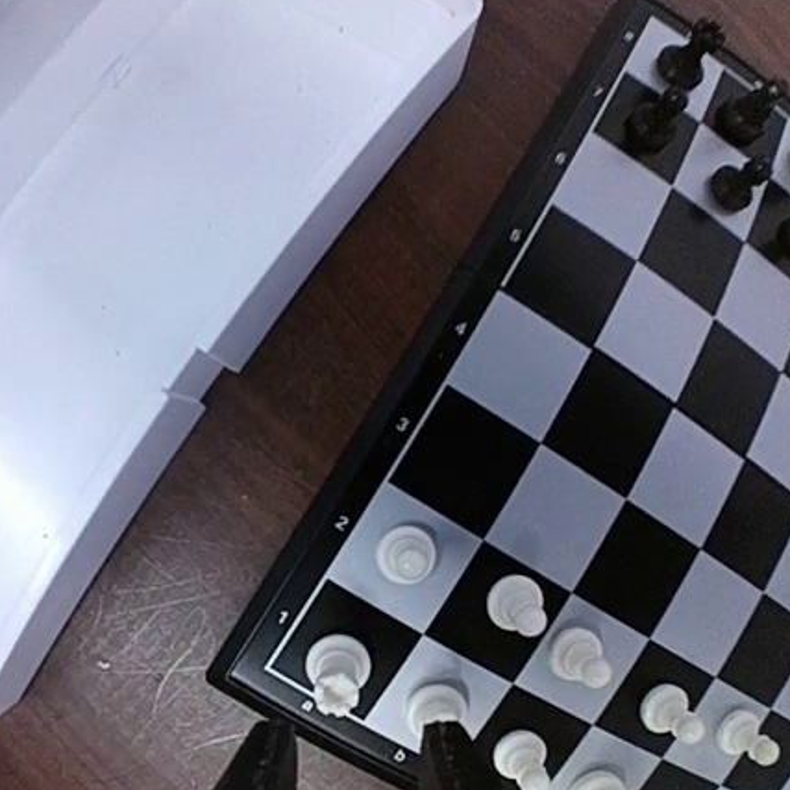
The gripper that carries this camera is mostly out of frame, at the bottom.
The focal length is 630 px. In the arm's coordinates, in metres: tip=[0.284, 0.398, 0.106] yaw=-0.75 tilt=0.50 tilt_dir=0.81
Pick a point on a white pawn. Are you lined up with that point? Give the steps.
White pawn: pixel (665, 713)
Spot straight below the gripper: (356, 641)
Offset right in the picture ≈ 0.093 m
Offset up in the picture ≈ -0.031 m
Picture right, in the arm's axes = (cos(yaw), sin(yaw)) = (cos(-0.75), sin(-0.75)) = (0.732, -0.682)
Picture up, in the arm's axes = (-sin(yaw), cos(yaw)) = (0.682, 0.732)
Move = offset right * picture right + offset up * picture up = 0.093 * (0.732, -0.682) + (-0.031) * (0.682, 0.732) = (0.047, -0.086) m
New position = tip + move = (0.284, 0.398) + (0.047, -0.086) = (0.331, 0.312) m
Distance to move = sqrt(0.047^2 + (-0.086)^2) = 0.098 m
Lined up (within 0.02 m)? 0.098 >= 0.02, so no
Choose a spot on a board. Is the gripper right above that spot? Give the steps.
Board: pixel (641, 413)
Spot straight below the gripper: (356, 641)
Offset right in the picture ≈ 0.085 m
Offset up in the picture ≈ 0.060 m
Picture right, in the arm's axes = (cos(yaw), sin(yaw)) = (cos(-0.75), sin(-0.75)) = (0.732, -0.682)
Picture up, in the arm's axes = (-sin(yaw), cos(yaw)) = (0.682, 0.732)
Move = offset right * picture right + offset up * picture up = 0.085 * (0.732, -0.682) + 0.060 * (0.682, 0.732) = (0.103, -0.014) m
New position = tip + move = (0.284, 0.398) + (0.103, -0.014) = (0.387, 0.384) m
Distance to move = sqrt(0.103^2 + (-0.014)^2) = 0.104 m
Lined up (within 0.02 m)? 0.104 >= 0.02, so no
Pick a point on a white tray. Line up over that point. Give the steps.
White tray: pixel (98, 176)
Spot straight below the gripper: (356, 641)
Offset right in the picture ≈ -0.083 m
Offset up in the picture ≈ 0.144 m
Picture right, in the arm's axes = (cos(yaw), sin(yaw)) = (cos(-0.75), sin(-0.75)) = (0.732, -0.682)
Picture up, in the arm's axes = (-sin(yaw), cos(yaw)) = (0.682, 0.732)
Move = offset right * picture right + offset up * picture up = -0.083 * (0.732, -0.682) + 0.144 * (0.682, 0.732) = (0.037, 0.162) m
New position = tip + move = (0.284, 0.398) + (0.037, 0.162) = (0.321, 0.560) m
Distance to move = sqrt(0.037^2 + 0.162^2) = 0.166 m
Lined up before moving (within 0.02 m)? 0.166 >= 0.02, so no
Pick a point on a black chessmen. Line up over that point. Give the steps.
Black chessmen: pixel (742, 115)
Spot straight below the gripper: (356, 641)
Offset right in the picture ≈ 0.137 m
Offset up in the picture ≈ 0.161 m
Picture right, in the arm's axes = (cos(yaw), sin(yaw)) = (cos(-0.75), sin(-0.75)) = (0.732, -0.682)
Picture up, in the arm's axes = (-sin(yaw), cos(yaw)) = (0.682, 0.732)
Move = offset right * picture right + offset up * picture up = 0.137 * (0.732, -0.682) + 0.161 * (0.682, 0.732) = (0.210, 0.024) m
New position = tip + move = (0.284, 0.398) + (0.210, 0.024) = (0.494, 0.422) m
Distance to move = sqrt(0.210^2 + 0.024^2) = 0.211 m
Lined up before moving (within 0.02 m)? 0.211 >= 0.02, so no
